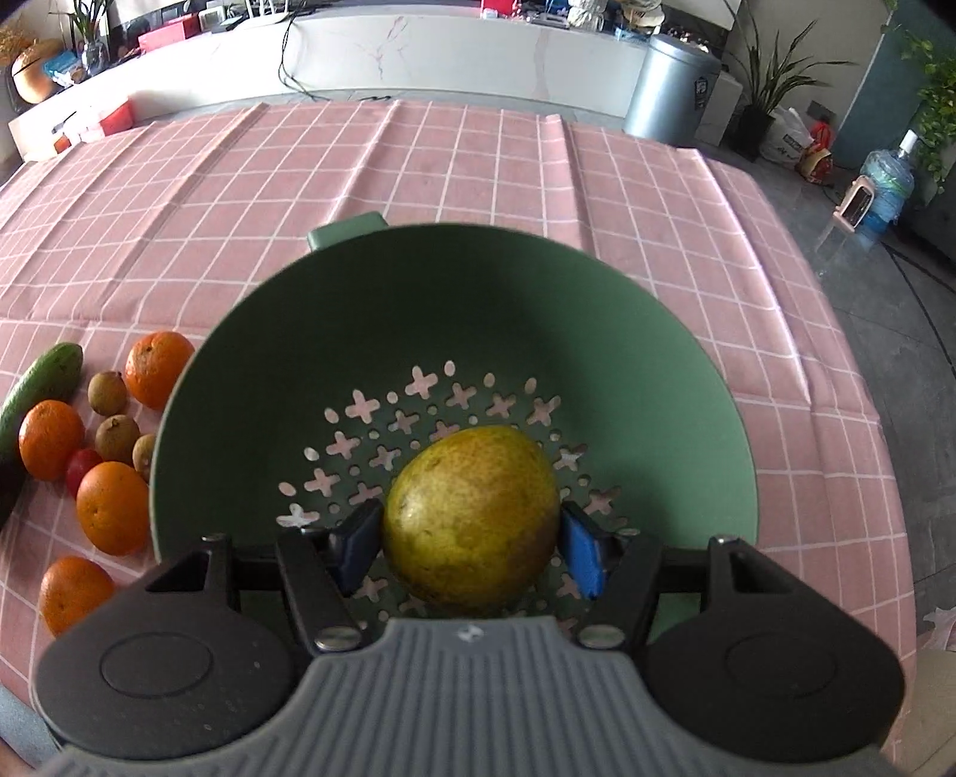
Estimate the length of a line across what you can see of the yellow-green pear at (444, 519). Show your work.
Actual size: about 5.2 cm
Edges: (383, 519), (559, 519)
Size in pixels = 559 - 383 = 176 px
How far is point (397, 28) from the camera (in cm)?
110.8
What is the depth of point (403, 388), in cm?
22.2
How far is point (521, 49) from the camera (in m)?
1.176
